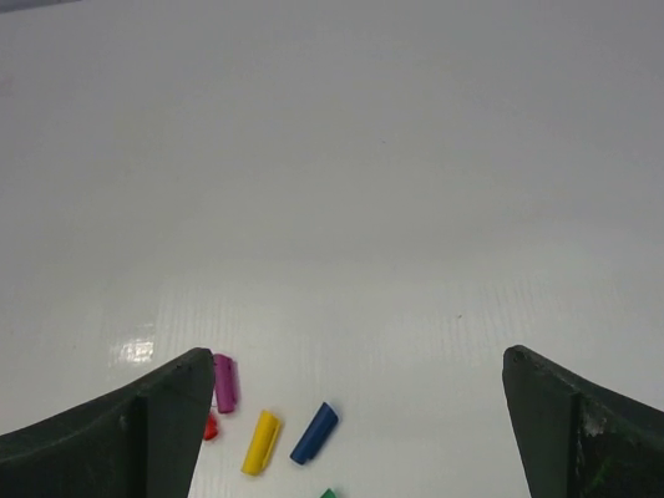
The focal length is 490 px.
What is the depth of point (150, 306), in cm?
37.6
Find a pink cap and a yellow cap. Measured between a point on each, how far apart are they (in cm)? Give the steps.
Pink cap: at (226, 372), depth ≈ 34.2 cm
Yellow cap: at (268, 426), depth ≈ 32.0 cm
Difference in the image plane ≈ 4.7 cm
Depth difference = 34.2 - 32.0 = 2.2 cm
Total distance = √(difference in the image plane² + depth difference²) = √(4.7² + 2.2²) = 5.2 cm
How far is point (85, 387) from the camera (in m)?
0.358
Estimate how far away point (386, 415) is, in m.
0.321
